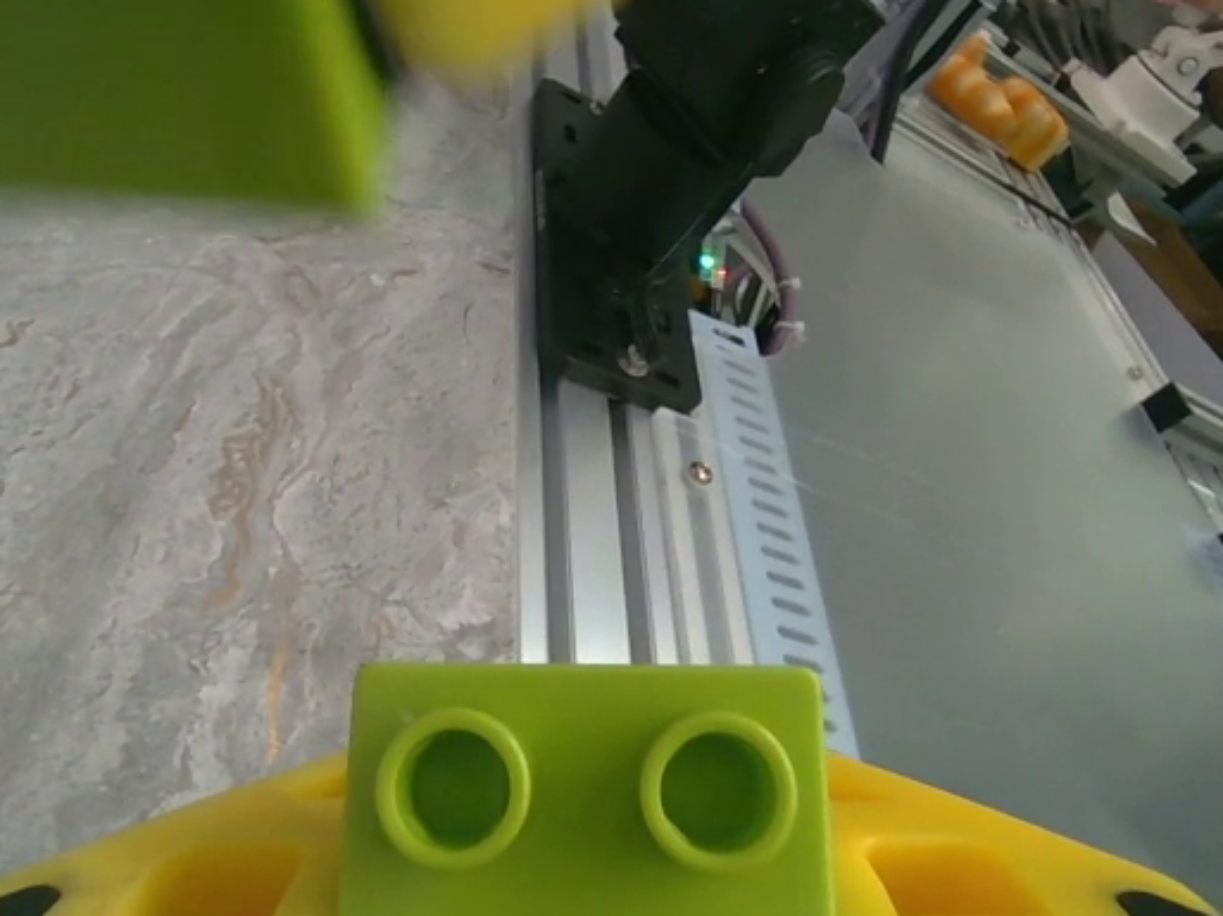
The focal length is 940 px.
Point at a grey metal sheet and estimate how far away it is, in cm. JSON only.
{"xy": [1045, 660], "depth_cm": 40.9}
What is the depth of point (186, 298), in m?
0.279
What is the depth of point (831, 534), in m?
0.381
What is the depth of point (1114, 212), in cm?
95.3
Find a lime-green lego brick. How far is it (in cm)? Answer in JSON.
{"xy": [527, 879], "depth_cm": 5.6}
